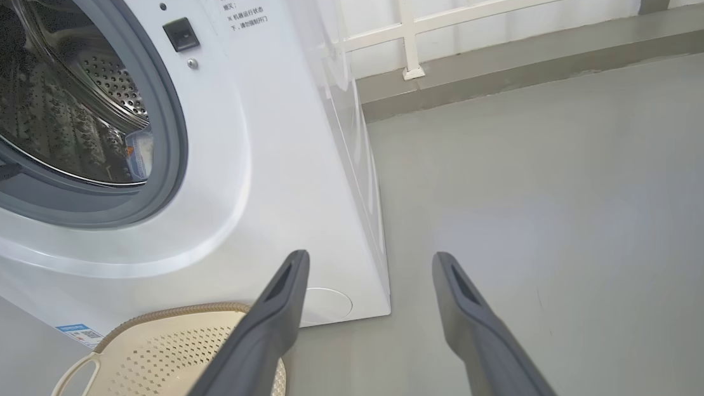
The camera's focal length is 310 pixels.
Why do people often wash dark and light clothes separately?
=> Dye from dark clothes can run and stain the lighter ones.
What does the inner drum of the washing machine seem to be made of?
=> Shiny metal
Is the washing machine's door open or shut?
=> Open
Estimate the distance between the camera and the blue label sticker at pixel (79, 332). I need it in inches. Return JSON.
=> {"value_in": 19.2}
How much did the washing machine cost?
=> The photo doesn't show the washing machine's price, so I can't tell.
